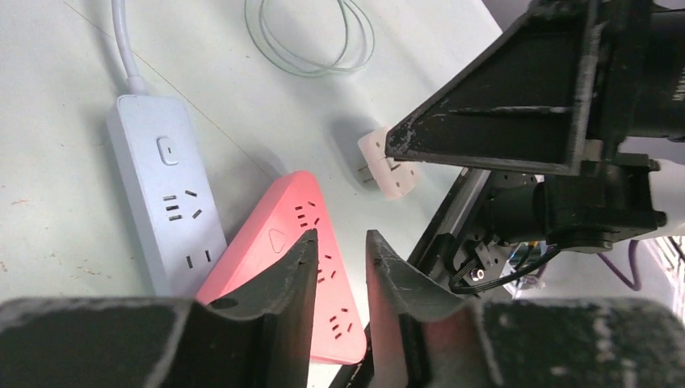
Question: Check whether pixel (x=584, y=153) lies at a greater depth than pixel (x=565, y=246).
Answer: no

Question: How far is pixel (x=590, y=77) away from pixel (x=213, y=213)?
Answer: I get 8.4 inches.

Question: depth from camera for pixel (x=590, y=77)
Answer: 4.9 inches, roughly.

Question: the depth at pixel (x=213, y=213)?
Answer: Around 9.1 inches.

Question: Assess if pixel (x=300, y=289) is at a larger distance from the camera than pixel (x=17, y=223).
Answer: no

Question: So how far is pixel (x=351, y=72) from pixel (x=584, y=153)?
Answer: Straight line: 9.7 inches.

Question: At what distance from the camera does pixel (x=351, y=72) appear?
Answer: Its depth is about 13.8 inches.

